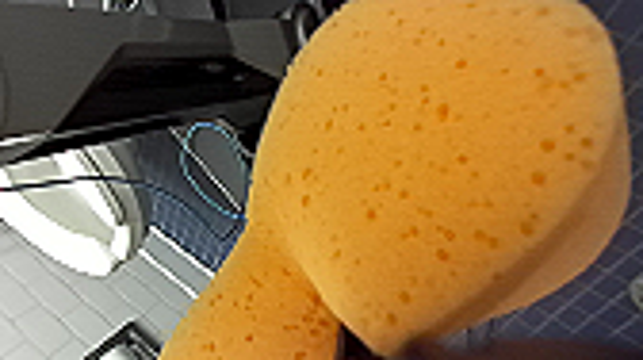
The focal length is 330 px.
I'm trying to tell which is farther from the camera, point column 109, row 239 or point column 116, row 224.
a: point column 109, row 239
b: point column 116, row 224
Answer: a: point column 109, row 239
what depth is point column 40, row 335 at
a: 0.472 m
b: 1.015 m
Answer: b: 1.015 m
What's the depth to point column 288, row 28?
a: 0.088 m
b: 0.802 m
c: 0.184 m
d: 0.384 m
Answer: d: 0.384 m
